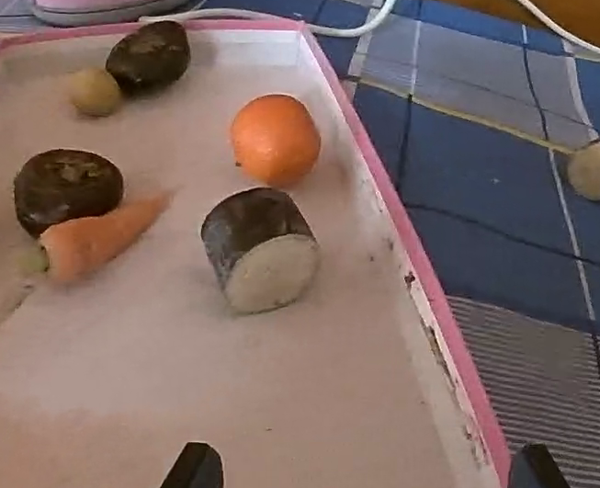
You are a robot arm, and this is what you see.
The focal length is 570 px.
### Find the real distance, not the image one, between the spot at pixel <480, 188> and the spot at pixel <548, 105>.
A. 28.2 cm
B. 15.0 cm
B

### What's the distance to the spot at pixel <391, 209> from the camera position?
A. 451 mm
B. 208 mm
B

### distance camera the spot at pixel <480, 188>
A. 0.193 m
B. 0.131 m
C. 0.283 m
C

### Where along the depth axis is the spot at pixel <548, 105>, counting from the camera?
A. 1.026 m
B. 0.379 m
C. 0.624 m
B

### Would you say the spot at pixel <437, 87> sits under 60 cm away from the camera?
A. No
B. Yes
B

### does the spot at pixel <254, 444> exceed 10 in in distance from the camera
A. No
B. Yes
A

